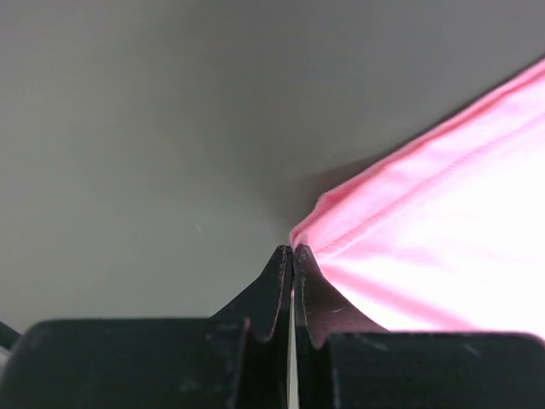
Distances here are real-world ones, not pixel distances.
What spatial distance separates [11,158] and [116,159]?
3.7cm

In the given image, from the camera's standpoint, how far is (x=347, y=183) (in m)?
0.16

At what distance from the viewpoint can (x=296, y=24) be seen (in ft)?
0.40

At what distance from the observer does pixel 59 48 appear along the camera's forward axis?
4.81 inches

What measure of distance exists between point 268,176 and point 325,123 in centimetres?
3.1

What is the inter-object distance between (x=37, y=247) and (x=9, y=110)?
2.33 inches

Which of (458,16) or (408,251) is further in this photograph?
(408,251)

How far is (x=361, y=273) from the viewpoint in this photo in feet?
0.59

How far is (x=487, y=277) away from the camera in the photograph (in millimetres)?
190

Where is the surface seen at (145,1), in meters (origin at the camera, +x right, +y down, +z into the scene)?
(-0.039, -0.062, 0.117)

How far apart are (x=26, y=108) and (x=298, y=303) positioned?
4.51 inches

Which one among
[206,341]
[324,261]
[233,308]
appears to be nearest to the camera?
[206,341]

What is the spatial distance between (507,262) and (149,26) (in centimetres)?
19.2

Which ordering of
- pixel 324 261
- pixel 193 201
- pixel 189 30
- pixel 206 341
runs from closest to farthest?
1. pixel 206 341
2. pixel 189 30
3. pixel 193 201
4. pixel 324 261

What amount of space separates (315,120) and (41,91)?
95mm

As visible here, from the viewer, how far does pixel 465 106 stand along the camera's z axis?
14.1cm

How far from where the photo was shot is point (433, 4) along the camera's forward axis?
0.400ft

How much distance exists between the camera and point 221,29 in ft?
0.40

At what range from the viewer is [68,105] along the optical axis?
132 millimetres

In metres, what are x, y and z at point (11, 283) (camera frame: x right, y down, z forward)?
(-0.116, 0.035, 0.170)

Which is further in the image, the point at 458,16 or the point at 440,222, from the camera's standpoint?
the point at 440,222

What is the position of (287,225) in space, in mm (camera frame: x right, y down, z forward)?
(7, 9, 165)

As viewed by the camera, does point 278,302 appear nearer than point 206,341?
No
